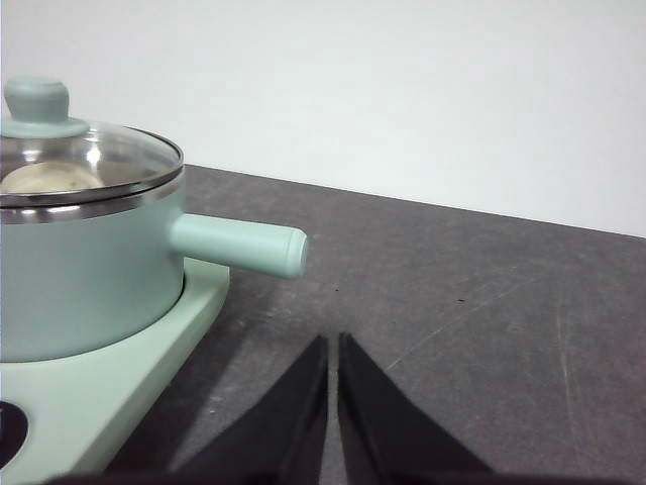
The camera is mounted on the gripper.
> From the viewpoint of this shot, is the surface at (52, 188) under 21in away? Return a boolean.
true
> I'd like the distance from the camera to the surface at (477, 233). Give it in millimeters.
636
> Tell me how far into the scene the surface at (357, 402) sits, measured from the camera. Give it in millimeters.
88
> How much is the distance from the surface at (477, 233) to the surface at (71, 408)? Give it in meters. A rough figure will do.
0.54
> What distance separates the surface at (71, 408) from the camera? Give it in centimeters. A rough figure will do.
22
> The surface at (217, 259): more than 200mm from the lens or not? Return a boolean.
true
